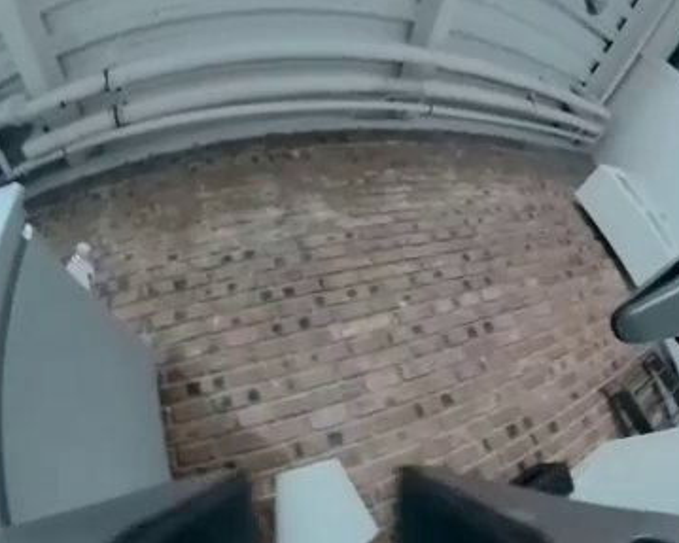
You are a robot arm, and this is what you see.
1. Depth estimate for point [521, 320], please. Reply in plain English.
Roughly 96.0 centimeters from the viewpoint.
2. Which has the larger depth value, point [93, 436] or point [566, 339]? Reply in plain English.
My answer is point [566, 339].
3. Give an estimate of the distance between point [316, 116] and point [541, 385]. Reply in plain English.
About 154.4 centimeters, straight-line.
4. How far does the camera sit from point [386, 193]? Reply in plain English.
I'd say 121.1 centimeters.
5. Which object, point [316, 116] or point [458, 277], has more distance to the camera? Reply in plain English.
Point [316, 116] is further away.
